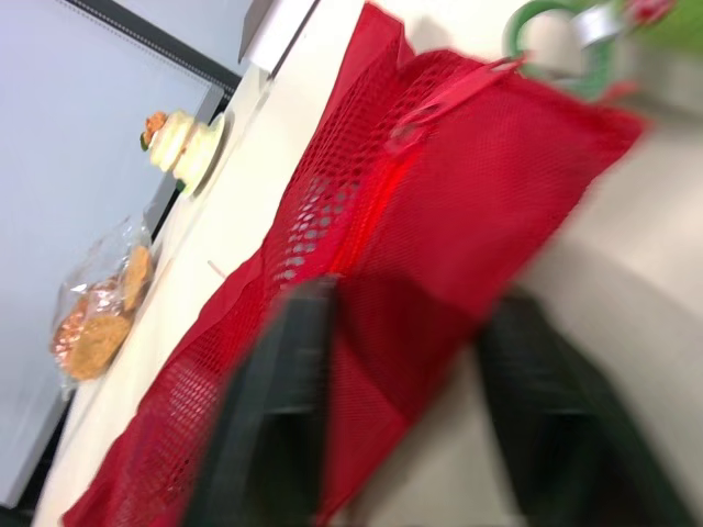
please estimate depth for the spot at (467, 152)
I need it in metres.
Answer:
It's about 0.080 m away.
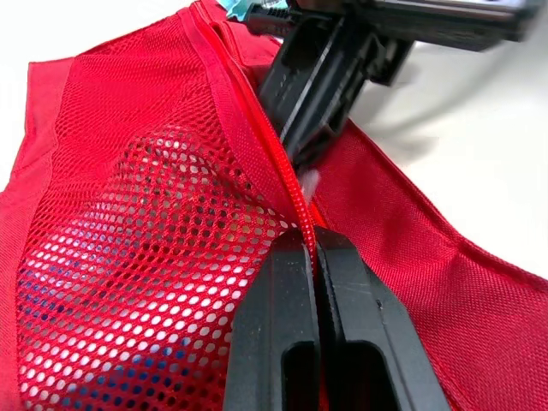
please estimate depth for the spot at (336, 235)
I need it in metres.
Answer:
It's about 0.082 m away.
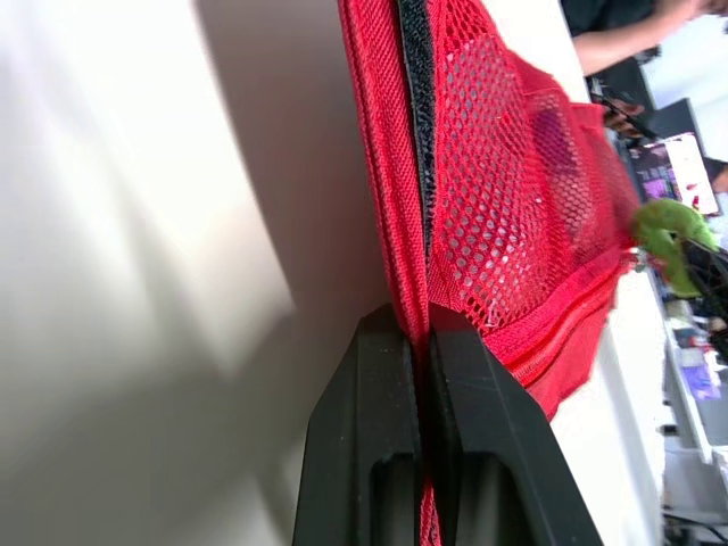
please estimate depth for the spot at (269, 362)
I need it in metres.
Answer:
It's about 0.084 m away.
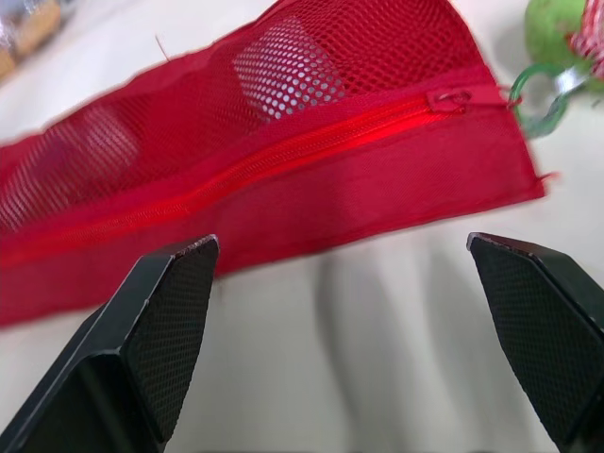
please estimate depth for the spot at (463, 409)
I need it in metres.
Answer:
It's about 0.092 m away.
